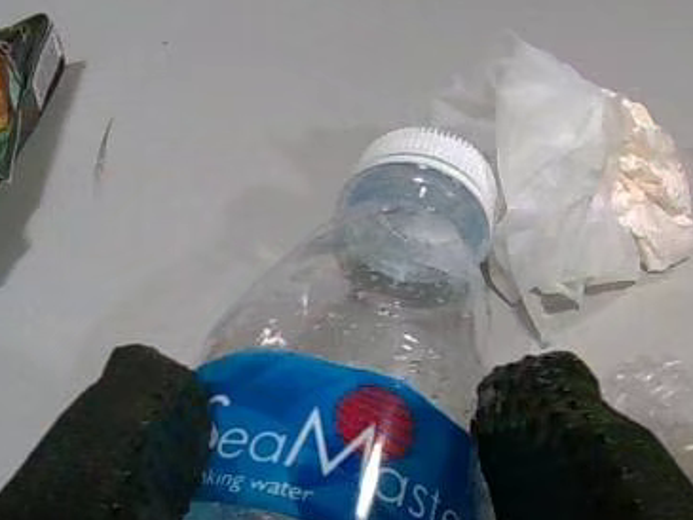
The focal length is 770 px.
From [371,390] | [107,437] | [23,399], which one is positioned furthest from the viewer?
[23,399]

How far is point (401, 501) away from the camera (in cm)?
8.9

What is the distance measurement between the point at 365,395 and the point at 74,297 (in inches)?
4.15

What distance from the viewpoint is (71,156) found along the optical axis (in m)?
0.218

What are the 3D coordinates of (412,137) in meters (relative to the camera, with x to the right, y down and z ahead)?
(0.011, -0.021, 0.135)

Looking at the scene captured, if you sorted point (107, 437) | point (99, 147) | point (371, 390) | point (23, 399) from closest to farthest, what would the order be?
point (107, 437) < point (371, 390) < point (23, 399) < point (99, 147)

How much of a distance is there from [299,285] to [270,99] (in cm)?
12.4

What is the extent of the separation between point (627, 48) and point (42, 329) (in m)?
0.192

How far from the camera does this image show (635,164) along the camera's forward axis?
19.1 centimetres

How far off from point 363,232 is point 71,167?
0.119 meters

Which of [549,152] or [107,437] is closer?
[107,437]

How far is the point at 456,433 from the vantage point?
0.101m

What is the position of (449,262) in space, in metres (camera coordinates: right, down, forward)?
(0.016, 0.001, 0.127)

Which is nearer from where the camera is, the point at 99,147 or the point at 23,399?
the point at 23,399

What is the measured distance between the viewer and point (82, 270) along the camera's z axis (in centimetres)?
18.4

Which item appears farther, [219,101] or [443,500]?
[219,101]

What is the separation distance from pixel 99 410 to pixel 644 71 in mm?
209

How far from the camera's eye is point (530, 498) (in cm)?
8.9

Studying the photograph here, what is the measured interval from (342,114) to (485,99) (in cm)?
5.5

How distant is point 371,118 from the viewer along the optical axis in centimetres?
22.7

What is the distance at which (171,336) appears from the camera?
16.8 centimetres

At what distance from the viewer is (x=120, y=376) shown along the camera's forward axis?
0.290 ft

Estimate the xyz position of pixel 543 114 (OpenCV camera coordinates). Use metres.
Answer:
(0.041, -0.030, 0.169)
